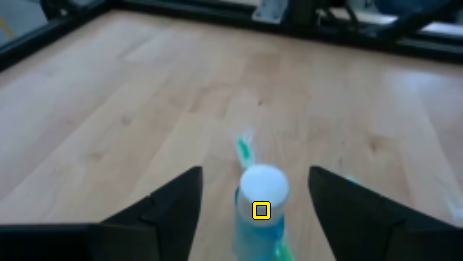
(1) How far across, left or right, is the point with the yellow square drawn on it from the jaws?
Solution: Right by 0.002 meters.
